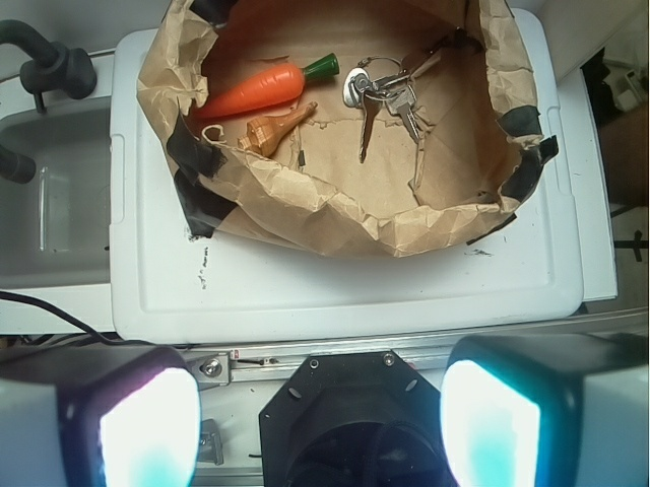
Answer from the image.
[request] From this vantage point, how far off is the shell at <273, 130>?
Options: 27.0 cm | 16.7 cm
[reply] 27.0 cm
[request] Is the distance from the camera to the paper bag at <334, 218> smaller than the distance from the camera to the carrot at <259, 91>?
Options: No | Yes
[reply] Yes
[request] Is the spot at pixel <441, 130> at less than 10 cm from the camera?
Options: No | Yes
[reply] No
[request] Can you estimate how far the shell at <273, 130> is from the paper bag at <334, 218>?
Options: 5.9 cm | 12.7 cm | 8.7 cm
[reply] 12.7 cm
